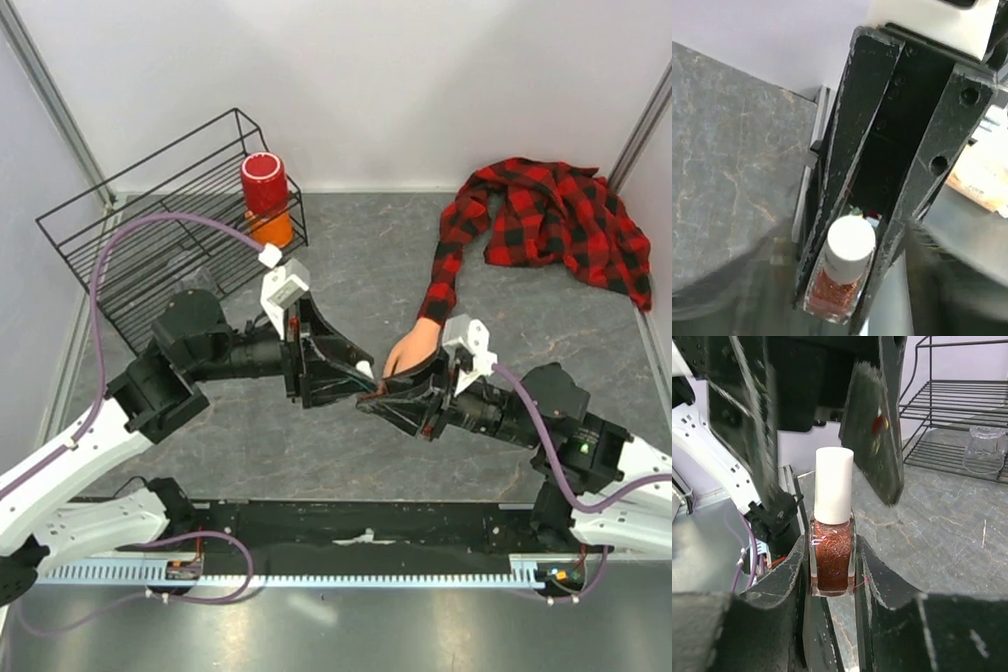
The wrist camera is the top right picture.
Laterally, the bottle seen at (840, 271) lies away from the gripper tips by 3 mm to the left.
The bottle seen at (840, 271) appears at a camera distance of 134 mm.
